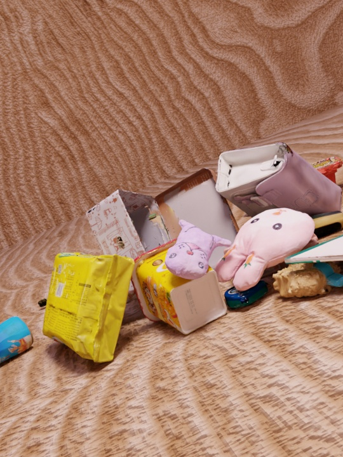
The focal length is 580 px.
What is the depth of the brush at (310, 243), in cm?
91.5
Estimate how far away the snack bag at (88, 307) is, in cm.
91.9
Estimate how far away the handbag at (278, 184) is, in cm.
102.8
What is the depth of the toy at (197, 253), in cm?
81.1
